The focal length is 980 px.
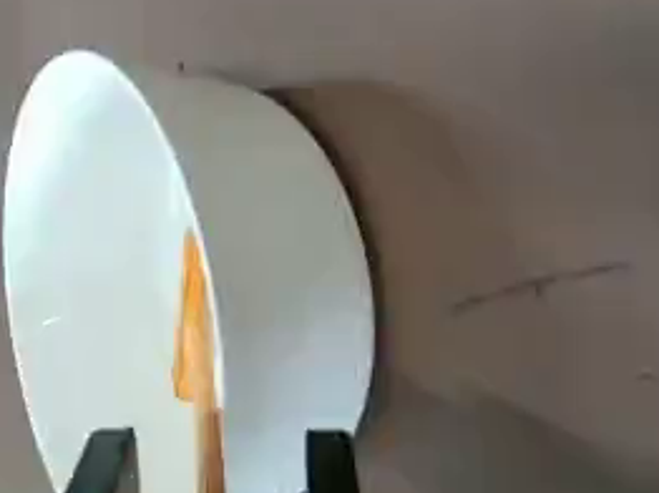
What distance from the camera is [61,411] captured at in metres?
0.259

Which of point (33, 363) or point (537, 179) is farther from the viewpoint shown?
point (33, 363)

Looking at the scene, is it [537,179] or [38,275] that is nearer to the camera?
[537,179]

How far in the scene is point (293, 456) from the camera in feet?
0.644

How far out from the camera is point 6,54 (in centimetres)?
38.2

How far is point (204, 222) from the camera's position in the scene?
17.2 centimetres

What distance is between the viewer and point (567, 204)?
16.6 centimetres

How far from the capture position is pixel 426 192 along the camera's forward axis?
192mm

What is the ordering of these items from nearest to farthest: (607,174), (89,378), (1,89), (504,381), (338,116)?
(607,174) < (504,381) < (338,116) < (89,378) < (1,89)

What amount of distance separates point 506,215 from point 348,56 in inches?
2.07

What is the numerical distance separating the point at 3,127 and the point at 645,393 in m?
0.309

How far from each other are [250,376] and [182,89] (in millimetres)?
59

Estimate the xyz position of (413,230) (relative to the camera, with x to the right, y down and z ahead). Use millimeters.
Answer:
(17, -4, 198)

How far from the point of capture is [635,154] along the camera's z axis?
153mm

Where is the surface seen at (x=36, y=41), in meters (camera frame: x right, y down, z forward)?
(-0.109, -0.076, 0.352)

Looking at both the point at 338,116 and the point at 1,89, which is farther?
the point at 1,89

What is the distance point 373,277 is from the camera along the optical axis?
0.209m

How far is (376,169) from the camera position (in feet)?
0.670

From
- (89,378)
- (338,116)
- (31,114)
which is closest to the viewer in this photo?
(338,116)

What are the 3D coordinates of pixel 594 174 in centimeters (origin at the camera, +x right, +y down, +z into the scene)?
(4.3, -1.2, 16.0)

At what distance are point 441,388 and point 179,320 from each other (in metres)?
0.073

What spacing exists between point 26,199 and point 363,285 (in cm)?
10.5

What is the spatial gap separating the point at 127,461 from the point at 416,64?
0.093m
